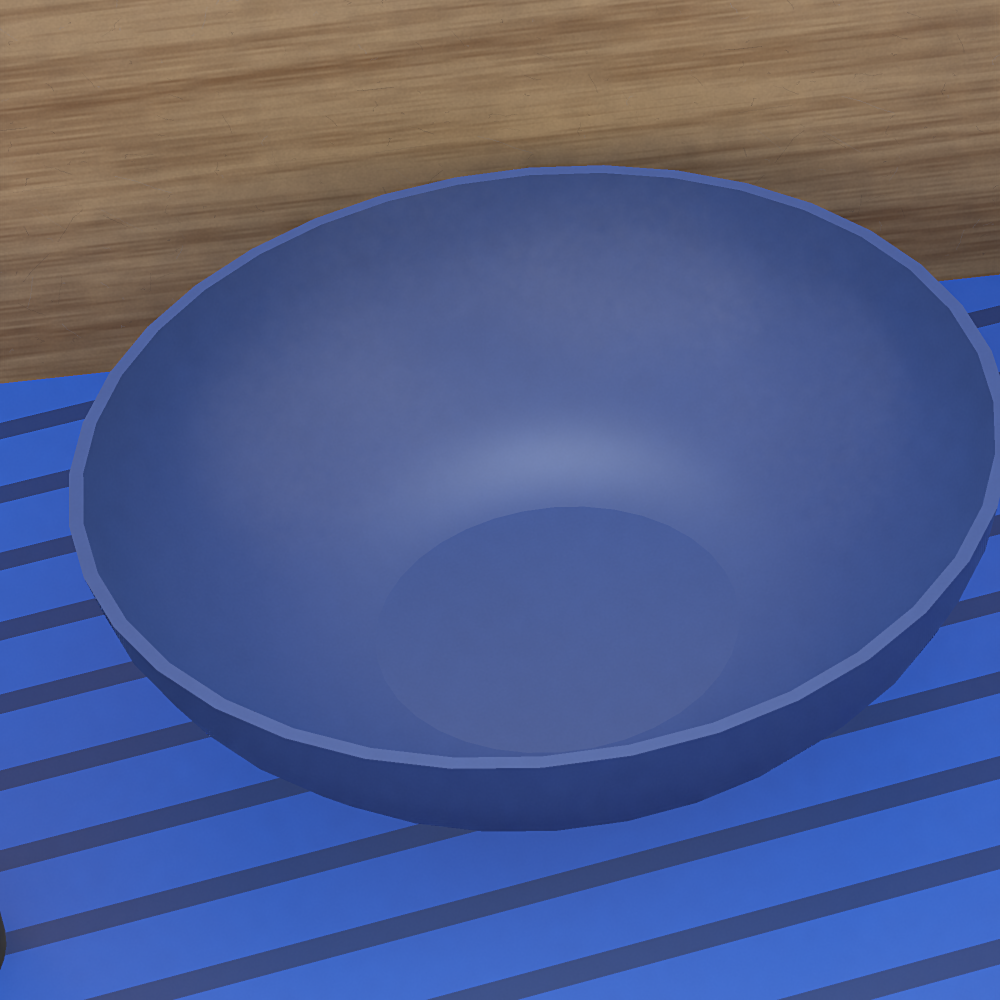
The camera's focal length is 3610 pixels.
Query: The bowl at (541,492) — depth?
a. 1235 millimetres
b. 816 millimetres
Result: b. 816 millimetres
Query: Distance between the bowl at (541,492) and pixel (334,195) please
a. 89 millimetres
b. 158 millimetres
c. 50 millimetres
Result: a. 89 millimetres
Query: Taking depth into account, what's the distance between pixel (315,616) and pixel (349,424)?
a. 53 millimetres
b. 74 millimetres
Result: a. 53 millimetres
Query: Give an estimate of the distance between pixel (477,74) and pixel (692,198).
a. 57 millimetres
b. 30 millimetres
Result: a. 57 millimetres
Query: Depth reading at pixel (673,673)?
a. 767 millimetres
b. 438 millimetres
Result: a. 767 millimetres
